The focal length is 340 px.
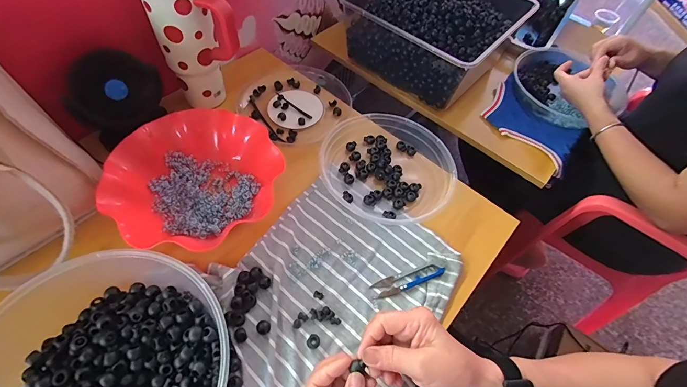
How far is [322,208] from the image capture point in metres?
0.509

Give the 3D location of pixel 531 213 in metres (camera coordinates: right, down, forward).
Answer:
(0.418, 0.045, 0.774)

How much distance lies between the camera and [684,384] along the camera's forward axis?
0.330 metres

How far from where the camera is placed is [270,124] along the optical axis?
0.589 metres

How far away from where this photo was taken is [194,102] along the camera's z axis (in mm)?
584

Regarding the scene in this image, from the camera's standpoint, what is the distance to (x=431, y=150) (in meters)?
0.567

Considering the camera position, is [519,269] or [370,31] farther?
[519,269]

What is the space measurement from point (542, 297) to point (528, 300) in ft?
0.173

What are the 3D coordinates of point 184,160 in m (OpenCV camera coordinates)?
(-0.244, -0.051, 0.518)

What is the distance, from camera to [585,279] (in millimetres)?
1089

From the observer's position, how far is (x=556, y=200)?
713mm

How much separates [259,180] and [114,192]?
0.602ft

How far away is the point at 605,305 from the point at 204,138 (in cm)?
97.7

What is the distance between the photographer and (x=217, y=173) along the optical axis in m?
0.522

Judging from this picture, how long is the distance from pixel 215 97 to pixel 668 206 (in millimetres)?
745

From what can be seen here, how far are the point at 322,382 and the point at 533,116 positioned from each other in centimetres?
66.1

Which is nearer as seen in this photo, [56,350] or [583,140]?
[56,350]

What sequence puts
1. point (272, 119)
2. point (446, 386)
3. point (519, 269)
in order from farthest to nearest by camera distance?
1. point (519, 269)
2. point (272, 119)
3. point (446, 386)

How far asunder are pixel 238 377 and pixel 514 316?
0.892 metres

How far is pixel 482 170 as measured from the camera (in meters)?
0.791

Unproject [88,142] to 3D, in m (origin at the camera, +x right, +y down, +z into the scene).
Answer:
(-0.396, -0.079, 0.519)

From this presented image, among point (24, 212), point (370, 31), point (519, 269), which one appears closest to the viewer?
point (24, 212)

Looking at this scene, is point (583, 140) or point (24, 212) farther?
point (583, 140)
